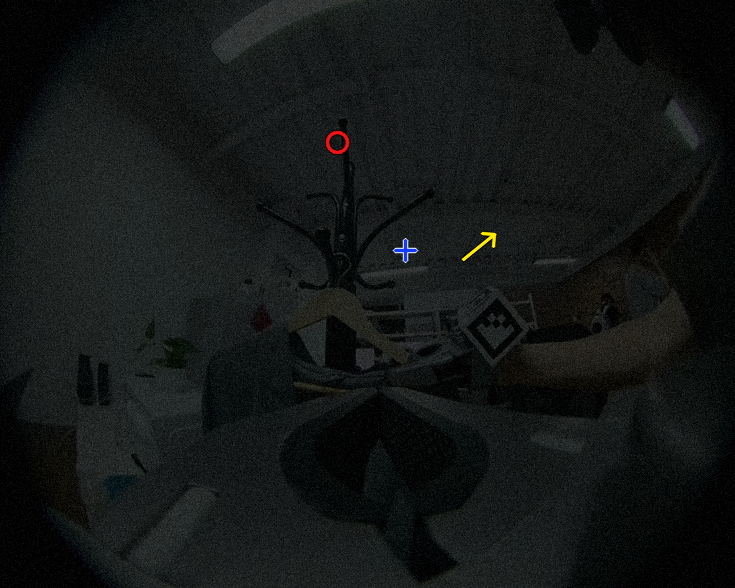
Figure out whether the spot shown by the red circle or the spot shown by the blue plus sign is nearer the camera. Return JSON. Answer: {"value": "spot shown by the red circle"}
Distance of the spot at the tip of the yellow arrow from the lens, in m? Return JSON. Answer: {"value_m": 2.42}
